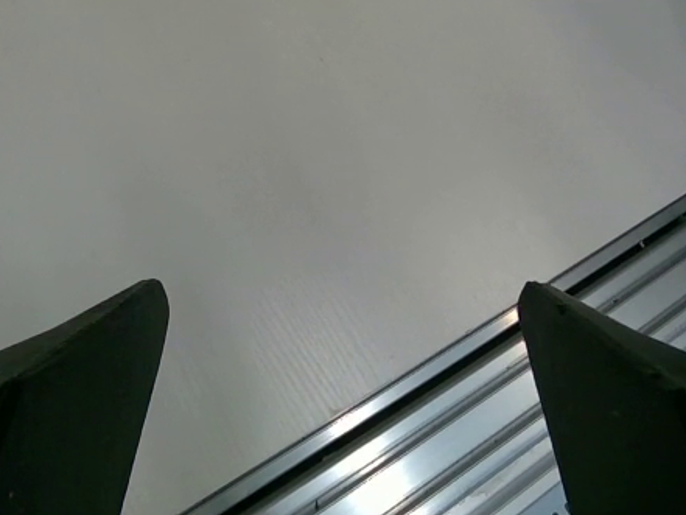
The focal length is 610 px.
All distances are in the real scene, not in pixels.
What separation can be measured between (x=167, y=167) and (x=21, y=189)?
0.085 meters

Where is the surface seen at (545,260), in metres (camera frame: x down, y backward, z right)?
(0.002, -0.431, 0.144)

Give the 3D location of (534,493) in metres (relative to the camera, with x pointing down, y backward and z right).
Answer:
(0.150, -0.392, 0.122)

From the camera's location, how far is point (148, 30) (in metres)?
0.399

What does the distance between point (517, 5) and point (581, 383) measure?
1.431 ft

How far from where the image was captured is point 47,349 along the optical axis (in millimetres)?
100

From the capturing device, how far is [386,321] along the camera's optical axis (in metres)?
0.395

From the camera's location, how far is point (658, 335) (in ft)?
1.434

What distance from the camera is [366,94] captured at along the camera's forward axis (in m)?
0.426

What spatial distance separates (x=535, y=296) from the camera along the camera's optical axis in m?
0.142

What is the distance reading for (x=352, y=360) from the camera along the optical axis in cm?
38.5

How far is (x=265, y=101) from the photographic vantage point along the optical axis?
0.407m

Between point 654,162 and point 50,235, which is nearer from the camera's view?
point 50,235

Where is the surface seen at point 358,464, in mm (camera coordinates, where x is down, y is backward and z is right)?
(124, -373, 10)

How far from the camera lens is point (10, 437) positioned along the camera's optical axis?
0.273ft

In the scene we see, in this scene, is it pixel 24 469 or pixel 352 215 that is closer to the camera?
pixel 24 469

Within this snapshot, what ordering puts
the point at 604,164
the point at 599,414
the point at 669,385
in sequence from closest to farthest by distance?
the point at 669,385 → the point at 599,414 → the point at 604,164

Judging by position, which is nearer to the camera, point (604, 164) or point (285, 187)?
point (285, 187)

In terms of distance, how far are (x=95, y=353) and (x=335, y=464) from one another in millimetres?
284

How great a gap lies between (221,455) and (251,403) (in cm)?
3.2

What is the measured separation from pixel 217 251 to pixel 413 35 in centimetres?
21.9

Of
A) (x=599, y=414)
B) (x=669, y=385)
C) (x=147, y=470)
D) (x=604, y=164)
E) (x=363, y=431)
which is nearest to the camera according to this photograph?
(x=669, y=385)

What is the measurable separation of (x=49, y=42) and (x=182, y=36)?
0.084 metres
